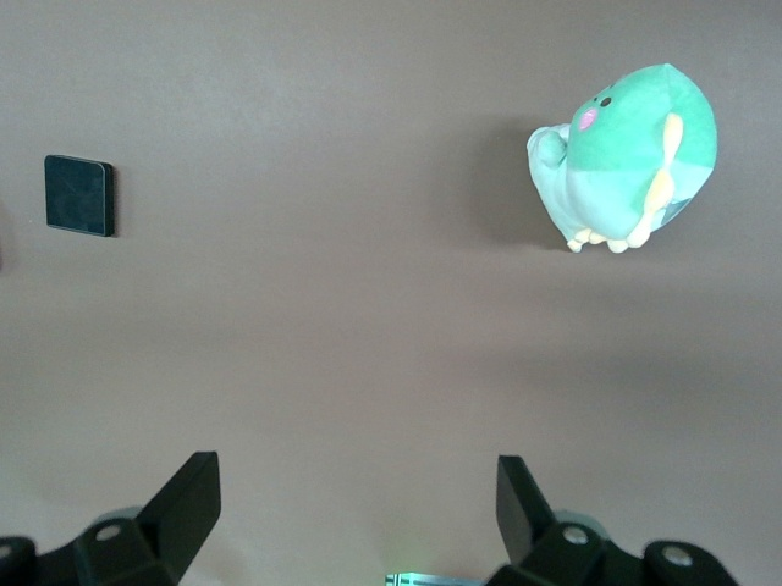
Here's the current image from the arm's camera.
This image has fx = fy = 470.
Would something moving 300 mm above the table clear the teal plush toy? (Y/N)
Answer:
Y
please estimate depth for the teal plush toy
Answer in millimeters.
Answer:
329 mm
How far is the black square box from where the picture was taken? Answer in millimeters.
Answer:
543 mm
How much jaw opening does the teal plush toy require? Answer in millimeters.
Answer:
107 mm
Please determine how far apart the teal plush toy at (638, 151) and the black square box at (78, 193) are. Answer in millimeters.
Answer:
578 mm
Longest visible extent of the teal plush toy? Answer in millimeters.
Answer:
163 mm
